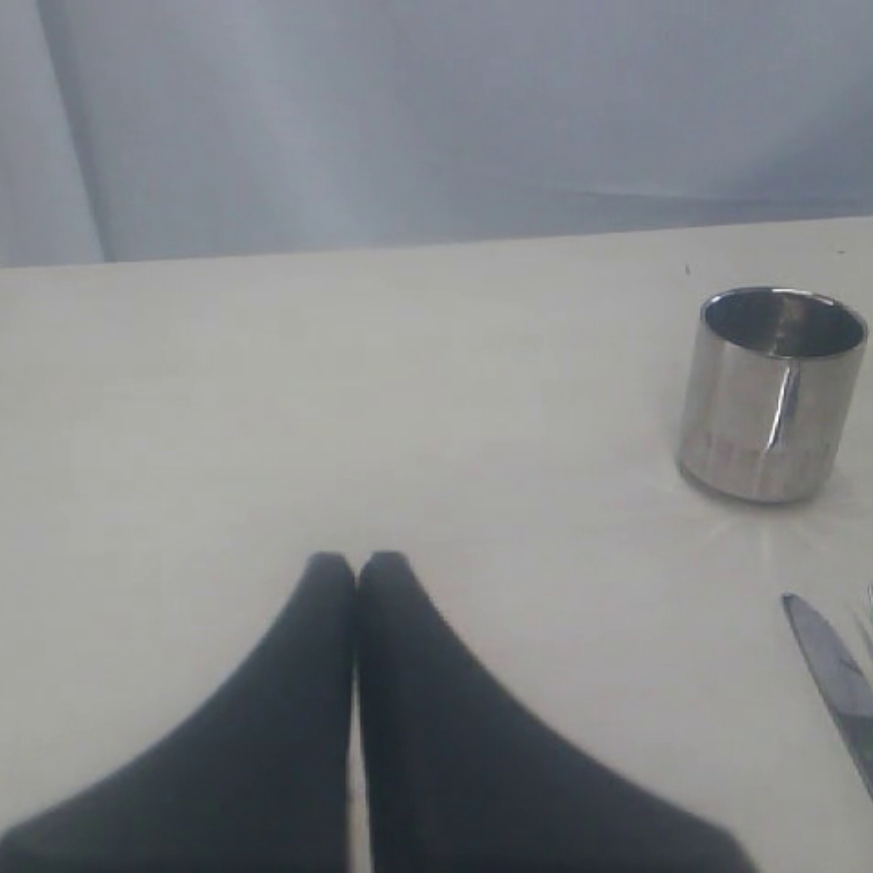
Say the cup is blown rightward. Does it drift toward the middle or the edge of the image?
the edge
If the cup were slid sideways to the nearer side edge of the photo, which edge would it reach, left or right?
right
